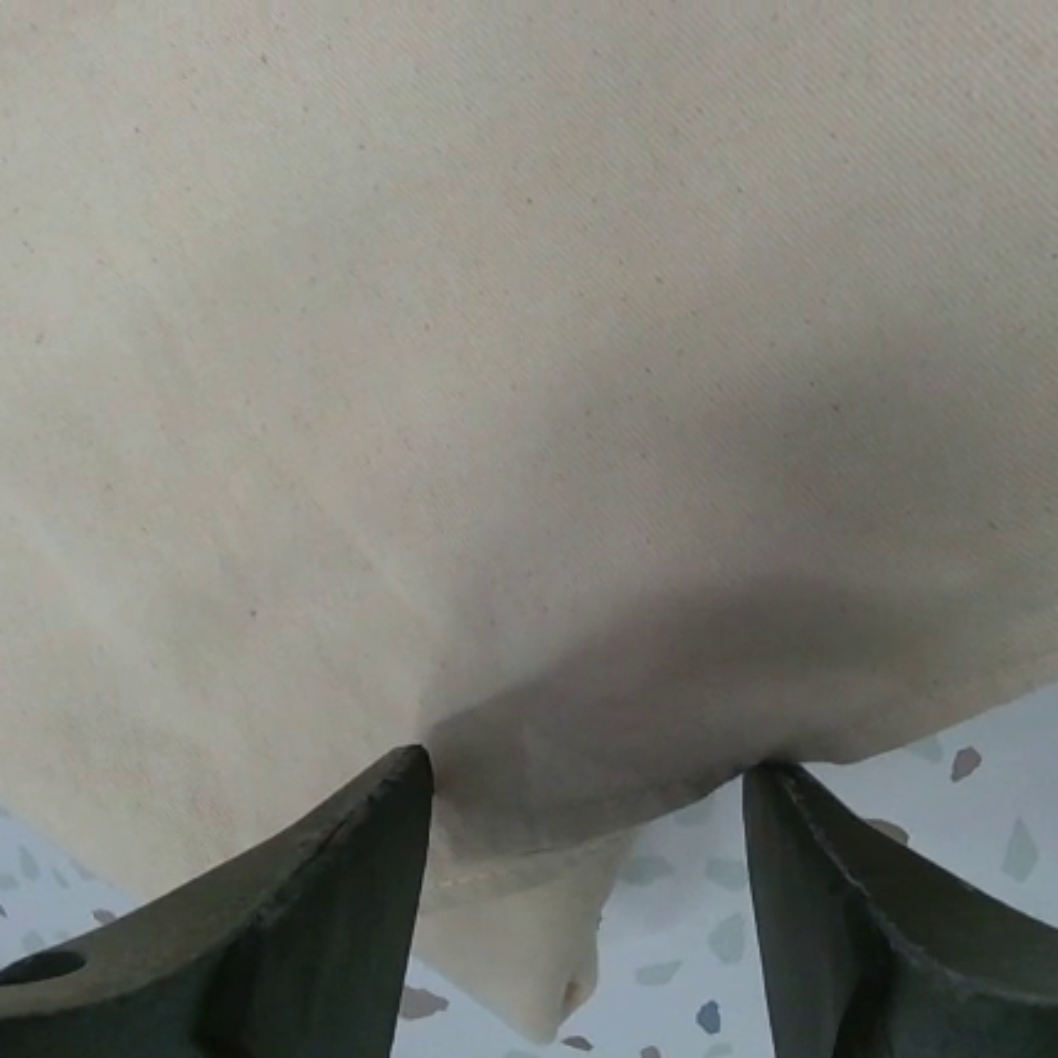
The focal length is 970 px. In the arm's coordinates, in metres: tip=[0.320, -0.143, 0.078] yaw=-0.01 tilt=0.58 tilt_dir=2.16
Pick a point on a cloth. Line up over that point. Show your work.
Cloth: pixel (622, 405)
Going straight down, the gripper lands at: (589, 758)
Offset right in the picture ≈ 0.005 m
Offset up in the picture ≈ 0.055 m
Picture right, in the arm's axes = (cos(yaw), sin(yaw)) = (cos(-0.01), sin(-0.01)) = (1.000, -0.010)
Picture up, in the arm's axes = (-sin(yaw), cos(yaw)) = (0.010, 1.000)
Move = offset right × picture right + offset up × picture up = 0.005 × (1.000, -0.010) + 0.055 × (0.010, 1.000) = (0.006, 0.055) m
Target = tip + move = (0.320, -0.143) + (0.006, 0.055) = (0.326, -0.088) m
Distance to move = √(0.006² + 0.055²) = 0.055 m
Lined up before moving (within 0.02 m)? 0.055 ≥ 0.02, so no
